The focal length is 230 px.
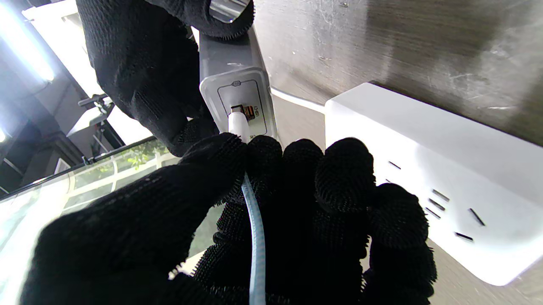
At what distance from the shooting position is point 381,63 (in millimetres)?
134

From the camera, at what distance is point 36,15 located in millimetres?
2246

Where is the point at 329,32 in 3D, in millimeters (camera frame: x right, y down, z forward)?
(46, -92, 164)

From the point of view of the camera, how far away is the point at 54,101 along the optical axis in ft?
8.314

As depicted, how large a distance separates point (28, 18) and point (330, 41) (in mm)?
3513

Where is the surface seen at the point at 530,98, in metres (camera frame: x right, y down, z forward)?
(0.094, -0.022, 0.080)

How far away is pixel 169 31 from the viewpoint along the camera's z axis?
0.138 metres

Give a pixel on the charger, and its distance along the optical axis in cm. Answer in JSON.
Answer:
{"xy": [235, 89], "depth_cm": 10.9}

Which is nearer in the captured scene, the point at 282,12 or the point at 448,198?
the point at 448,198

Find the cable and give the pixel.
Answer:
[257, 229]

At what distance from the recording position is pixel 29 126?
240.9cm

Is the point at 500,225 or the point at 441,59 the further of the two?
the point at 441,59

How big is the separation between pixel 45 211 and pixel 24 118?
252.8cm

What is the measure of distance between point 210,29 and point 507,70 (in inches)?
4.51

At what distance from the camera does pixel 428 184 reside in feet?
0.319

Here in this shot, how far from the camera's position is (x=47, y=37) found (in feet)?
7.738

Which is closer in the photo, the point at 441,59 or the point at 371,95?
the point at 441,59

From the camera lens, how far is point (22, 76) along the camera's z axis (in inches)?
93.21

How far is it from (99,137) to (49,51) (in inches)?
40.52
